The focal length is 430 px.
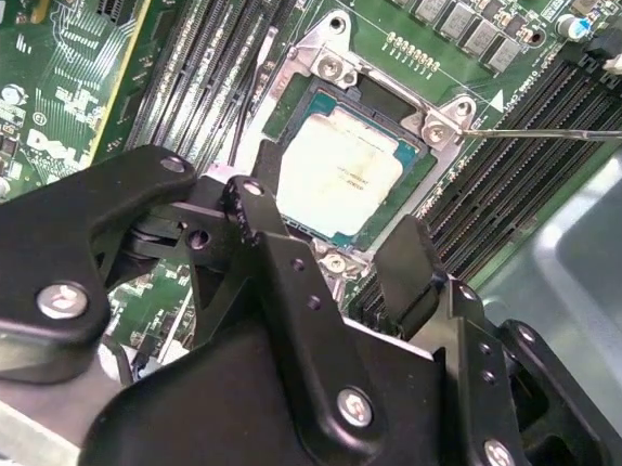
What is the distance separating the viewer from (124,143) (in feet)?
0.54

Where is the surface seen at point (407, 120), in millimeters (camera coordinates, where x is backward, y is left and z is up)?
(-162, -37, 43)

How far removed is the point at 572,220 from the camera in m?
0.18

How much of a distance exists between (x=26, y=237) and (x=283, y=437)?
5.1 cm

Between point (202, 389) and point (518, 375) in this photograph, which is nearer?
point (202, 389)

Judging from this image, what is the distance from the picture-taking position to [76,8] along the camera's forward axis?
0.476 ft

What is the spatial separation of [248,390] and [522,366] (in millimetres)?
77

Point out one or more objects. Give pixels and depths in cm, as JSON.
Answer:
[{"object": "thin retention lever", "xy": [570, 132], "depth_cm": 16.0}]

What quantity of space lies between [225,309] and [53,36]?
0.13m

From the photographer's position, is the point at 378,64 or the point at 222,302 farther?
the point at 378,64

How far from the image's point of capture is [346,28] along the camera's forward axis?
0.15 metres

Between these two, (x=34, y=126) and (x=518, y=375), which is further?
(x=34, y=126)

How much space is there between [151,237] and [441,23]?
0.12m

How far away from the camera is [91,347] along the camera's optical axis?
6.2 centimetres

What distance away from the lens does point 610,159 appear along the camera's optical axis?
170 mm

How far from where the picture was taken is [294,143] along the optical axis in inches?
6.36

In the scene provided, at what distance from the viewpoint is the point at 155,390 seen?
0.200 feet

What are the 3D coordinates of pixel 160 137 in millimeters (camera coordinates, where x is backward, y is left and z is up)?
(-167, 59, 38)
